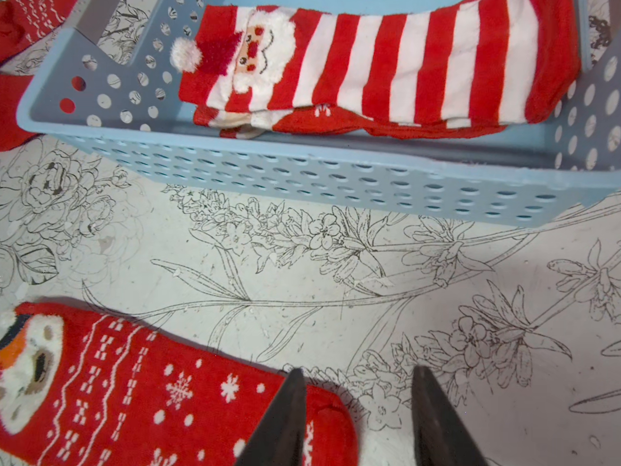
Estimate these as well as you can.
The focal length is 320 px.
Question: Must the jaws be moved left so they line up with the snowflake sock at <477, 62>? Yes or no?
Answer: no

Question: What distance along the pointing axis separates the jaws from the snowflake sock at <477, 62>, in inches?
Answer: 4.8 inches

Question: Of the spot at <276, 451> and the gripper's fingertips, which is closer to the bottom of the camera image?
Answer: the spot at <276, 451>

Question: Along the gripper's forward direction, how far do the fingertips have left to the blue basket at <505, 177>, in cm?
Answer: 3.9 centimeters

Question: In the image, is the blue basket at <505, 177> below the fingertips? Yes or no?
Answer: no

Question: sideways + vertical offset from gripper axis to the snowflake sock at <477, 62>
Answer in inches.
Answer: 2.5 inches right and 2.9 inches up

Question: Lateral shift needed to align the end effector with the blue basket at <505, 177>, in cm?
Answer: 4.9 centimeters right

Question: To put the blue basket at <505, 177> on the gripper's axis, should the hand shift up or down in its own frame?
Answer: up

